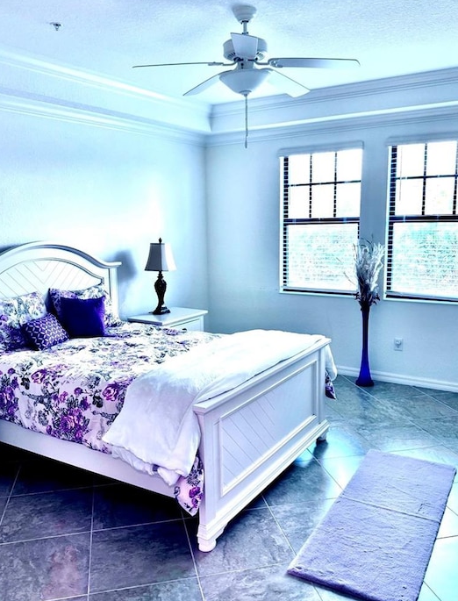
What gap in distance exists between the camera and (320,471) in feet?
11.2

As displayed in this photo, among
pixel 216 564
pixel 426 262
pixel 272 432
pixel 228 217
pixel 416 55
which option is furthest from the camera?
pixel 228 217

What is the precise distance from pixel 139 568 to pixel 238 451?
75 centimetres

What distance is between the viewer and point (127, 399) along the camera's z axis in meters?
2.74

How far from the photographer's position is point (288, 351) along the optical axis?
3319 mm

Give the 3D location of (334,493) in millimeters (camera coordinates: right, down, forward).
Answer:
(632, 1155, 3137)

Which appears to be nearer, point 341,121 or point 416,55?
point 416,55

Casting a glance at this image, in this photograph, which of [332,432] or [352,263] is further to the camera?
[352,263]

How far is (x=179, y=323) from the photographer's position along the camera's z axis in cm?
493

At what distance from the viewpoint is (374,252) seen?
4.95m

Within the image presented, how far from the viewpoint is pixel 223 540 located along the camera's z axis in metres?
2.71

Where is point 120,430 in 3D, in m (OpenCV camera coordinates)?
(-0.56, 0.67, 2.68)

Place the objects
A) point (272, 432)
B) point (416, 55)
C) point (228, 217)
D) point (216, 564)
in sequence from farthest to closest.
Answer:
point (228, 217) > point (416, 55) > point (272, 432) > point (216, 564)

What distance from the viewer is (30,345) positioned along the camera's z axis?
148 inches

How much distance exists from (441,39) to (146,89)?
96.1 inches

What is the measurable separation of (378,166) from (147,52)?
242 centimetres

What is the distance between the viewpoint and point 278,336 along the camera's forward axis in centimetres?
368

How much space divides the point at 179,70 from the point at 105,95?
0.71 m

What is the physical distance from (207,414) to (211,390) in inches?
5.2

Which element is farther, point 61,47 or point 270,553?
point 61,47

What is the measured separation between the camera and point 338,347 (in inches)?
215

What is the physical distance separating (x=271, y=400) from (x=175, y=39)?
2.40m

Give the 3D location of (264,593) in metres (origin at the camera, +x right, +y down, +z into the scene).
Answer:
(0.16, 1.30, 2.32)
